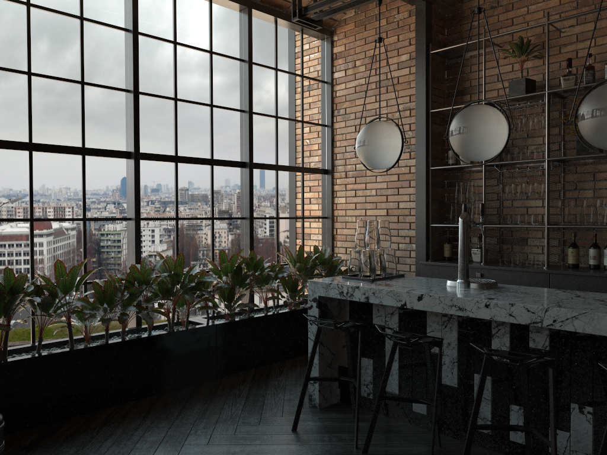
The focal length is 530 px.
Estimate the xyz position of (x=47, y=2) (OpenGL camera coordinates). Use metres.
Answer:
(-1.92, 1.69, -3.95)

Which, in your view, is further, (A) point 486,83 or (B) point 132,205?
(A) point 486,83

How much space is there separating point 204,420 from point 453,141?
2.40 meters

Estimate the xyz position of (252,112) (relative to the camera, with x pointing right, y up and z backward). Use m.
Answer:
(-0.51, 1.15, -5.25)

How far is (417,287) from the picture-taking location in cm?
332

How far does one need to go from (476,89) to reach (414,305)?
3.05 m

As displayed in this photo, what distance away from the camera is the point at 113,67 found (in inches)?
170

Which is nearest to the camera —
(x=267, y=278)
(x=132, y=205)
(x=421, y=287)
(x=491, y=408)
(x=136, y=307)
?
(x=491, y=408)

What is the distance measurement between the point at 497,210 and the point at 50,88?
4.04 m

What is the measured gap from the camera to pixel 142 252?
452cm

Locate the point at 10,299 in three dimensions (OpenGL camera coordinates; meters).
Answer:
(-1.83, -0.45, -3.28)

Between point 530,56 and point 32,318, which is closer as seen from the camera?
point 32,318

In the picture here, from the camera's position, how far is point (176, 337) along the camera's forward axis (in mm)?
4101

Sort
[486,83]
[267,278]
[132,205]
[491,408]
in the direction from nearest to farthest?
[491,408] → [132,205] → [267,278] → [486,83]

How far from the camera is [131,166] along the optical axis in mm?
4396

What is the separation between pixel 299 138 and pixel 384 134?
7.93ft

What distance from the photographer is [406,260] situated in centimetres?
542

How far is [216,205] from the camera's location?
5060 mm

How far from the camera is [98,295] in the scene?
147 inches

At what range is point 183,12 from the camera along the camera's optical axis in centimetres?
478

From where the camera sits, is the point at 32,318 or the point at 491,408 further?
the point at 32,318

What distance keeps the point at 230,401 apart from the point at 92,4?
3277 mm

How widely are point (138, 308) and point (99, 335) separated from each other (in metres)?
0.46
